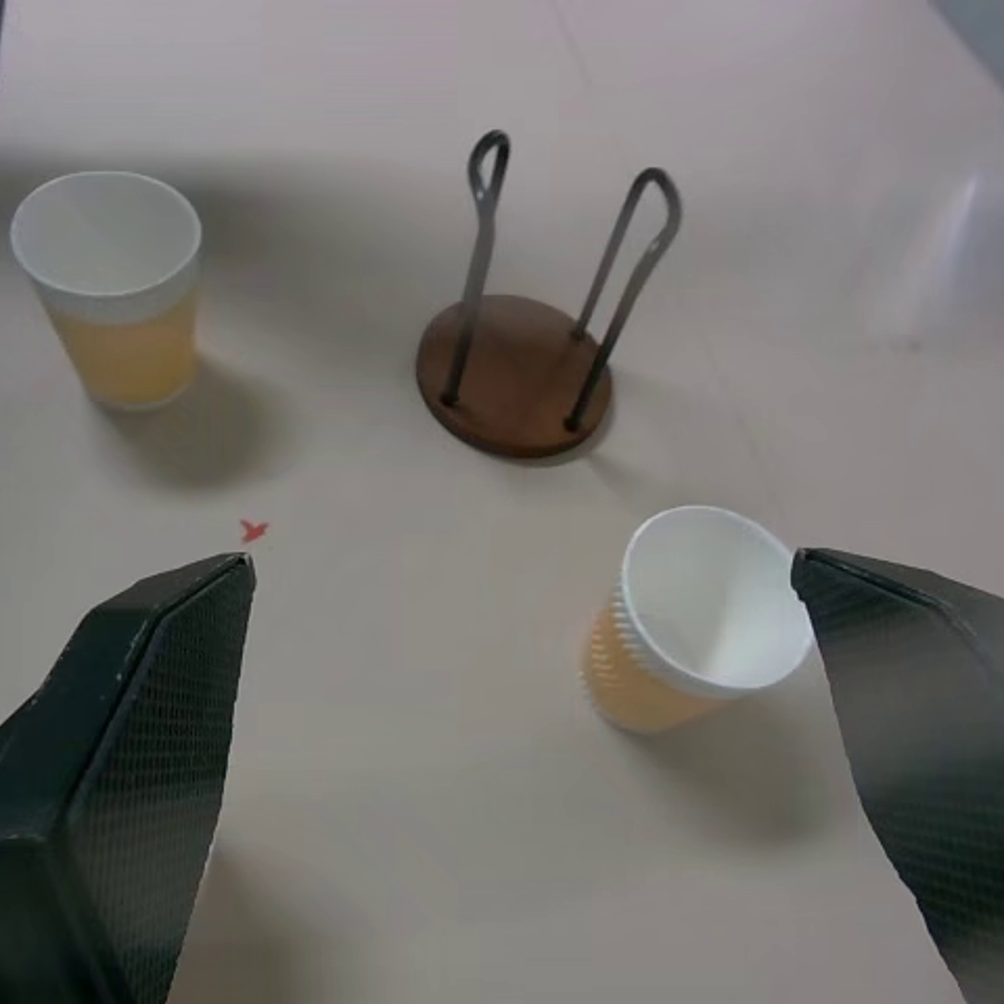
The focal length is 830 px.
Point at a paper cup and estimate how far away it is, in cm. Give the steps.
Pixel: (107, 241)
Opposite edges: (105, 172), (105, 404)
Size in pixels = 404 − 172 = 232 px
Real size ≈ 9.8 cm
Distance = focal length × real size ÷ size in pixels = 830 × 9.8 ÷ 232 = 35.1 cm
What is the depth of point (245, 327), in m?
0.416
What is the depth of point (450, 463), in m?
0.396
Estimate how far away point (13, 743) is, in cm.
6.3
